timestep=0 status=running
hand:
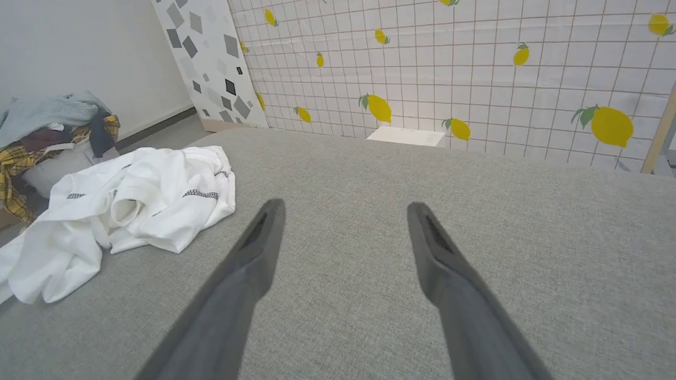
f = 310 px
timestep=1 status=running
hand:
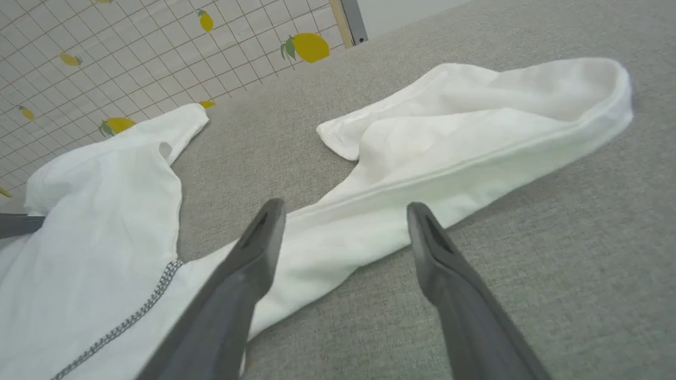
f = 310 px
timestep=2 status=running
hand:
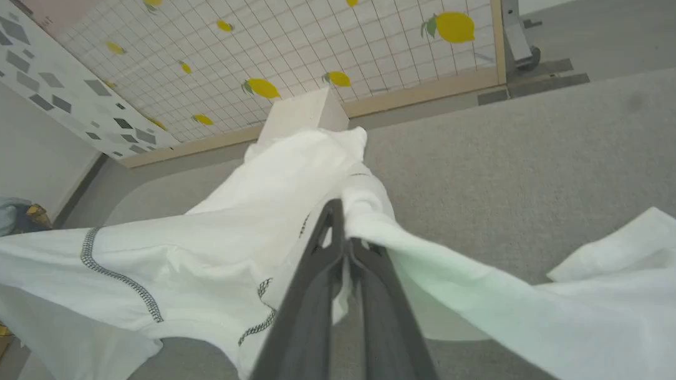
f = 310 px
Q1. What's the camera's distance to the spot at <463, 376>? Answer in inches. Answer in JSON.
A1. {"estimate_in": 8.3}

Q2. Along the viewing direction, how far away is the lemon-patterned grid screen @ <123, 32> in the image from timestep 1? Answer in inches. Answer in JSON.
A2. {"estimate_in": 27.7}

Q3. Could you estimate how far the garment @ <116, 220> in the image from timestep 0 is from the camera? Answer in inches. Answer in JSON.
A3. {"estimate_in": 12.8}

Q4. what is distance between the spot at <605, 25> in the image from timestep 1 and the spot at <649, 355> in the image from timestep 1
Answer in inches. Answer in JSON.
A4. {"estimate_in": 9.0}

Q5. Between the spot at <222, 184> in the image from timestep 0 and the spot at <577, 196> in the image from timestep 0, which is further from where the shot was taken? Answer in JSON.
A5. {"estimate": "spot at <222, 184> in the image from timestep 0"}

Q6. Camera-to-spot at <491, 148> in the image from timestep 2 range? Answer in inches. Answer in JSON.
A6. {"estimate_in": 12.3}

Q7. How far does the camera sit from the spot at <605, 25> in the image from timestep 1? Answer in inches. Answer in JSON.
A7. {"estimate_in": 8.5}

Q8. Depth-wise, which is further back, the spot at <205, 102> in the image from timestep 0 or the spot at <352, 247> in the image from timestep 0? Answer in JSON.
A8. {"estimate": "spot at <205, 102> in the image from timestep 0"}

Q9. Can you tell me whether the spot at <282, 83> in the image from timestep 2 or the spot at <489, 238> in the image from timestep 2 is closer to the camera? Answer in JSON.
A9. {"estimate": "spot at <489, 238> in the image from timestep 2"}

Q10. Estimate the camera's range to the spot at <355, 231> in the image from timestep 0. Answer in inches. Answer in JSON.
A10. {"estimate_in": 11.1}

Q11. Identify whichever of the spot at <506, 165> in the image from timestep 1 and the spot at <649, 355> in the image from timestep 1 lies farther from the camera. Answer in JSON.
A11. {"estimate": "spot at <506, 165> in the image from timestep 1"}

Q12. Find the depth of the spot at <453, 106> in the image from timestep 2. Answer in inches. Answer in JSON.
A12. {"estimate_in": 33.4}

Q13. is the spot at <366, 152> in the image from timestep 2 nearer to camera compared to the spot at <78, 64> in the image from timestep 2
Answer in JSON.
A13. {"estimate": true}

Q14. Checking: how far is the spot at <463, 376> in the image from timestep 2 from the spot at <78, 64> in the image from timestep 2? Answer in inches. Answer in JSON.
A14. {"estimate_in": 56.2}

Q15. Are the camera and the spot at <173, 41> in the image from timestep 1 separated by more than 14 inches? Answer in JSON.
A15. {"estimate": true}

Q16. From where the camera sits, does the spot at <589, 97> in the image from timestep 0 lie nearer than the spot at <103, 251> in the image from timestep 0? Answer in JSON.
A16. {"estimate": false}

